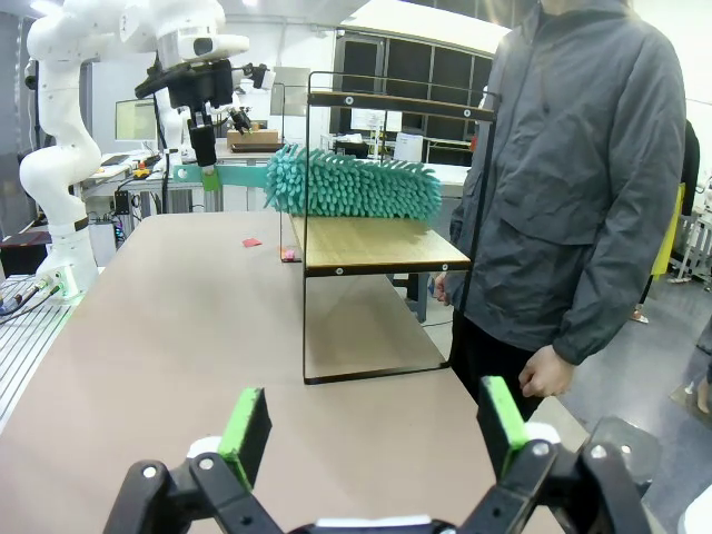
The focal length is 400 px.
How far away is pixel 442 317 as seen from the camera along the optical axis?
2475mm

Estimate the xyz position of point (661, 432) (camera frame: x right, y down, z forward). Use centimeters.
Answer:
(146.6, 74.6, 142.5)

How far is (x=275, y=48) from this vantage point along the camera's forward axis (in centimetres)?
573.6

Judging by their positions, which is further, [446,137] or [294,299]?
[446,137]

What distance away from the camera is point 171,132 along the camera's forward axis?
213.9 centimetres

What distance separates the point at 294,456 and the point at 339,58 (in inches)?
271.32

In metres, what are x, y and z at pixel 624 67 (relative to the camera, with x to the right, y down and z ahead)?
(0.365, -0.286, 0.405)

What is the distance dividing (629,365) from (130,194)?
3176 millimetres

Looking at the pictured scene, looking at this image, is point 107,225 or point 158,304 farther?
point 107,225

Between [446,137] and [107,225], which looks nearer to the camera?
[107,225]

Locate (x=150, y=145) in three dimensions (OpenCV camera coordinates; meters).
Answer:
(-1.652, -1.059, 2.802)

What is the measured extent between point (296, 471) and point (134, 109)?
10.747 feet

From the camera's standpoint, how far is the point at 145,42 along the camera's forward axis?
1.503 ft

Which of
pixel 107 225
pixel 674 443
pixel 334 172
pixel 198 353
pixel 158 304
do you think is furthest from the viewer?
pixel 107 225

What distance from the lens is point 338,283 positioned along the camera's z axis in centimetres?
77.4

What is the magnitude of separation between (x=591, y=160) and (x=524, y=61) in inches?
8.94

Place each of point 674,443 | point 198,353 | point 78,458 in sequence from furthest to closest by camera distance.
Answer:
point 674,443
point 198,353
point 78,458

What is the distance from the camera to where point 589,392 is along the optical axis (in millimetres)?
1747

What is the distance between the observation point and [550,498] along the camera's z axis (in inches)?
3.44

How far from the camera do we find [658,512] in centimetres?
102.7

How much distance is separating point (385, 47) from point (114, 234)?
585.1 centimetres

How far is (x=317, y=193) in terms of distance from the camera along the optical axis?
1.922 ft

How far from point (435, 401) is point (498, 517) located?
429 millimetres
